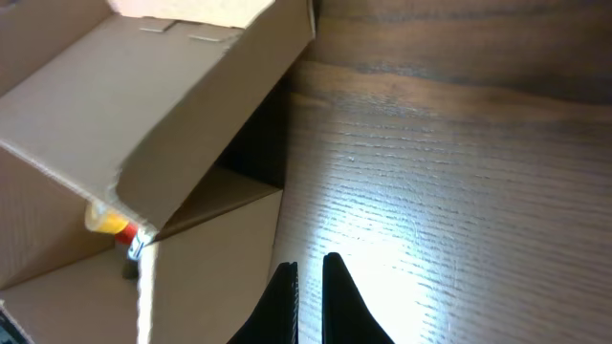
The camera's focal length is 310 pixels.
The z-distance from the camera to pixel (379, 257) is 18.3 centimeters.
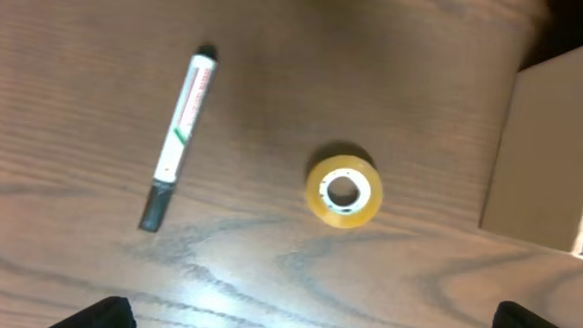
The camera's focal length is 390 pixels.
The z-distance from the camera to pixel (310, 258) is 29.6 centimeters.
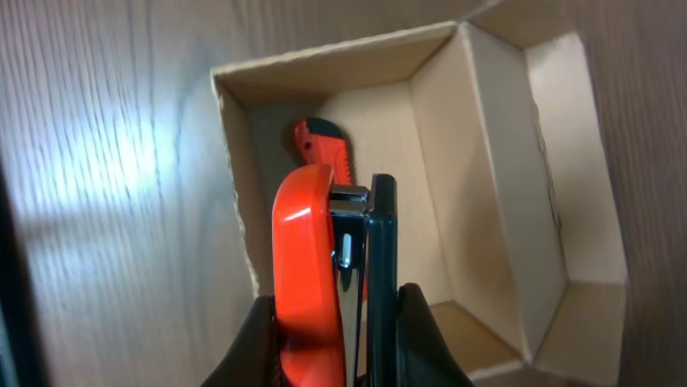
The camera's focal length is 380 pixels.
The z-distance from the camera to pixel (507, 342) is 24.4 centimeters.
